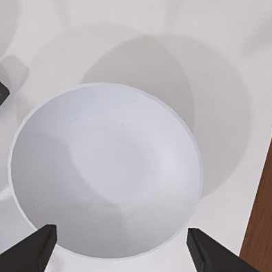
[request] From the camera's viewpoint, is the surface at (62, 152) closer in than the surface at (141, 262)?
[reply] yes
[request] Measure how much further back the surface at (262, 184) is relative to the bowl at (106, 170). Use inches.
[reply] around 30.3 inches
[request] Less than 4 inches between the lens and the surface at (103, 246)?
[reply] no
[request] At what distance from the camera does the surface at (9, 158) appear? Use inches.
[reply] around 6.9 inches
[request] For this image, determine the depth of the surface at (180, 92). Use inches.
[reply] around 7.9 inches
